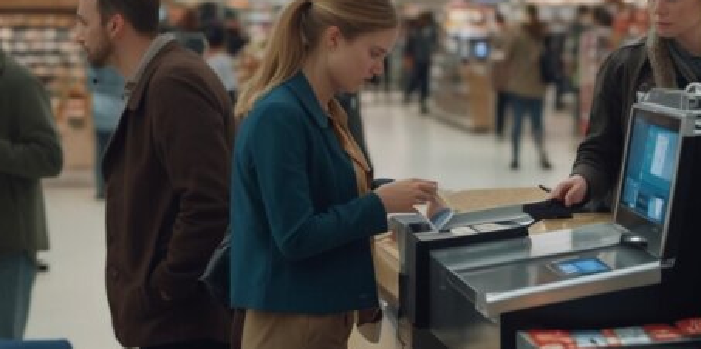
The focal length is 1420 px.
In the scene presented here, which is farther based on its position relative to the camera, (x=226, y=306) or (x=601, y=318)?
(x=226, y=306)

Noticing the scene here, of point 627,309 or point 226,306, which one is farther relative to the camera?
point 226,306

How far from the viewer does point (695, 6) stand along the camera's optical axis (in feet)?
11.5

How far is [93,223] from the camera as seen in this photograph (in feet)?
34.6

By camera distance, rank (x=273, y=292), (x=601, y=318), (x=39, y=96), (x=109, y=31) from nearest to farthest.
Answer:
1. (x=601, y=318)
2. (x=273, y=292)
3. (x=109, y=31)
4. (x=39, y=96)

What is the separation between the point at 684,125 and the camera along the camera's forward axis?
235 centimetres

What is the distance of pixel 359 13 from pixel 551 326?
0.77 m

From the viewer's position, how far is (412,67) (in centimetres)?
2505

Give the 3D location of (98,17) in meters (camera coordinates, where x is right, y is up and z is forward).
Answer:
(-0.61, 0.38, 3.45)

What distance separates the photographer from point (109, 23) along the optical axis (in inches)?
136

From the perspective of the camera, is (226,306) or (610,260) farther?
(226,306)

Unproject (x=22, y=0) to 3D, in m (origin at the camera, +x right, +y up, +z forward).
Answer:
(-3.91, 2.08, 17.04)

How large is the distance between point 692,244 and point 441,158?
12643 mm

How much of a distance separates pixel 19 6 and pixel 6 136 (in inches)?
506

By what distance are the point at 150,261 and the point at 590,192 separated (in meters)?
1.08

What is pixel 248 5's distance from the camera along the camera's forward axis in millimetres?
34908

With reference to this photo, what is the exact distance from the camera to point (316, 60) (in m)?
2.87

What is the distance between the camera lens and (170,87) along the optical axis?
324cm

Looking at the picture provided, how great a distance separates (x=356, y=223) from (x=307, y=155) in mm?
172

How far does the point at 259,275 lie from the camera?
2826 millimetres

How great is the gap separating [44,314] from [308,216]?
4898 millimetres

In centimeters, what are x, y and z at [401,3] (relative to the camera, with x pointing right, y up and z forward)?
(125, 419, 3466)

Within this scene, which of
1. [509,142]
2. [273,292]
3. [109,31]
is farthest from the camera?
[509,142]
